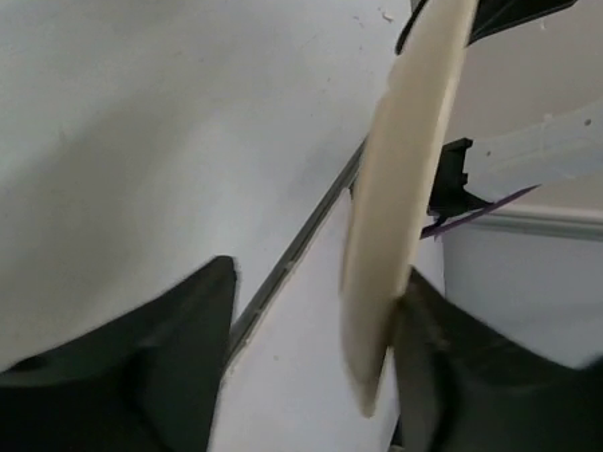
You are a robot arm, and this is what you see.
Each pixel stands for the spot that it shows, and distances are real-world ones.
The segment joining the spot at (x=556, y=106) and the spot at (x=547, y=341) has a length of 25.1in.
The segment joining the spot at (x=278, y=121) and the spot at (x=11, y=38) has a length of 9.6in.
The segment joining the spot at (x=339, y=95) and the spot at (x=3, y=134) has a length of 15.2in.
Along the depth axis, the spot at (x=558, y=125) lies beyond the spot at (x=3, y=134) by 10.0in.
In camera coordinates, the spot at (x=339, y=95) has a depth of 22.4in.
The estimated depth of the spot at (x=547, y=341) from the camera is 48.9in.
